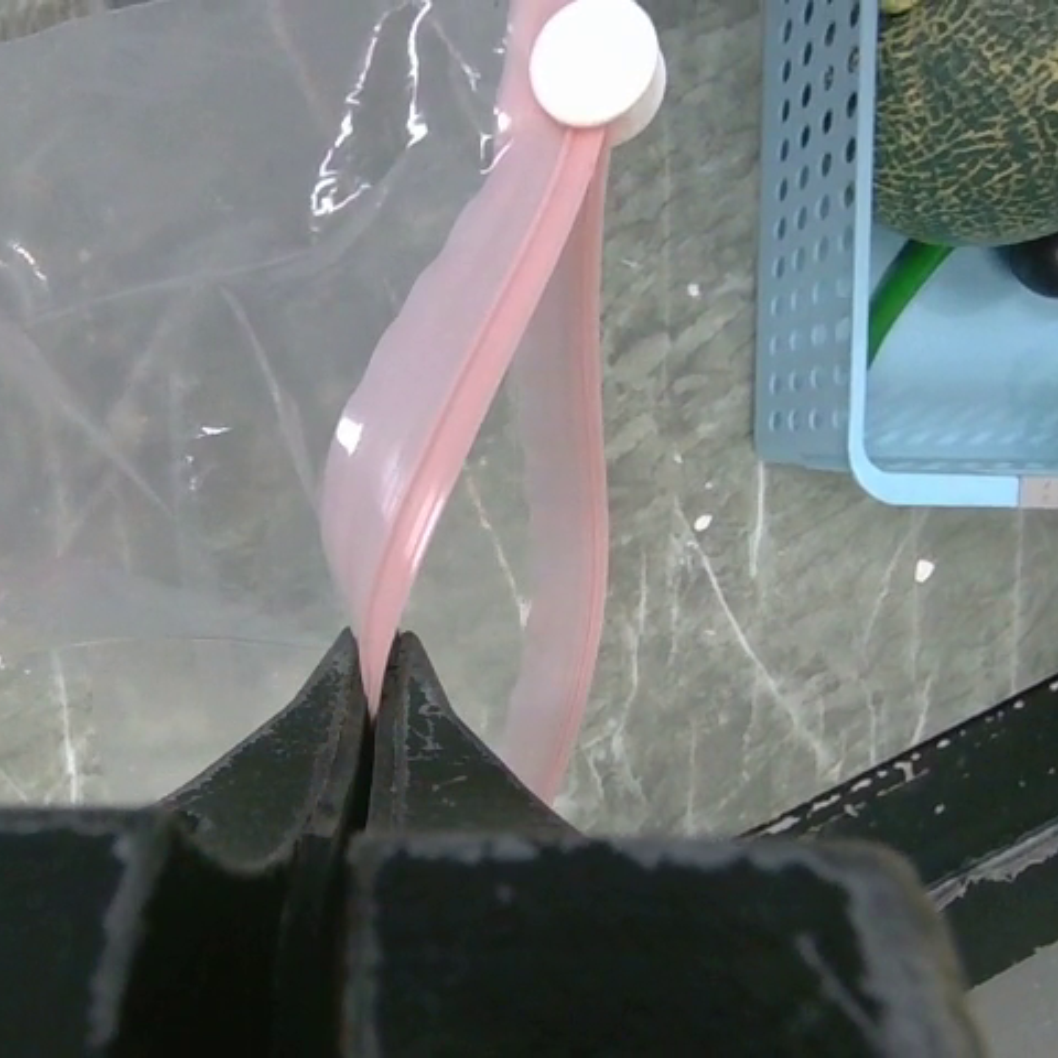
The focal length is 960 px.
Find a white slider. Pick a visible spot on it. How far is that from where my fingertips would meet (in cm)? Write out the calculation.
Where the fingertips would meet: pixel (386, 647), depth ≈ 14.9 cm
White slider: pixel (600, 71), depth ≈ 11.1 cm
Forward = object depth − fingertip depth = 11.1 − 14.9 = -3.8 cm
Right of the fingertips ≈ 2.7 cm
Down from the fingertips ≈ -7.2 cm
Total distance = √(forward² + right² + down²) = √((-3.8)² + 2.7² + (-7.2)²) = 8.6 cm
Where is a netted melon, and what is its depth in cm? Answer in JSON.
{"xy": [1034, 89], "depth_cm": 28.4}
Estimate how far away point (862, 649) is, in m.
0.41
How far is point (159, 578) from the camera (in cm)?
36.2
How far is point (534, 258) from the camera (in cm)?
11.4
